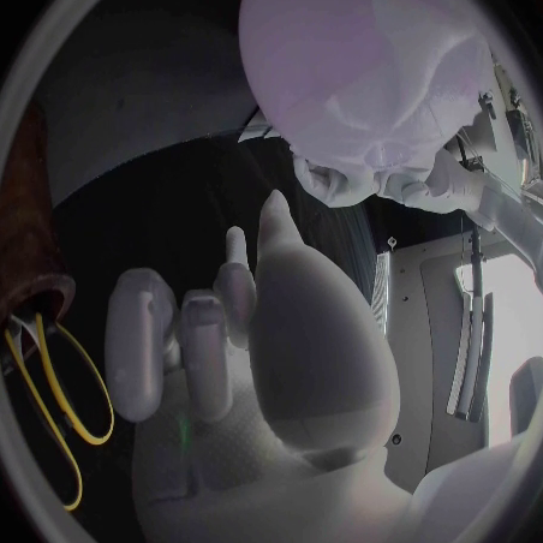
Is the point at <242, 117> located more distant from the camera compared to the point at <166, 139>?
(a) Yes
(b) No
(a)
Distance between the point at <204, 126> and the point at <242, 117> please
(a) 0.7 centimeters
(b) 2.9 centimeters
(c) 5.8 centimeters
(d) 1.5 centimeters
(c)
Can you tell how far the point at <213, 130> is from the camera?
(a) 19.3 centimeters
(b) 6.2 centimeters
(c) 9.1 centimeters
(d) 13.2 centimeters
(a)
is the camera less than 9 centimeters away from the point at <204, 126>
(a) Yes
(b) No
(b)
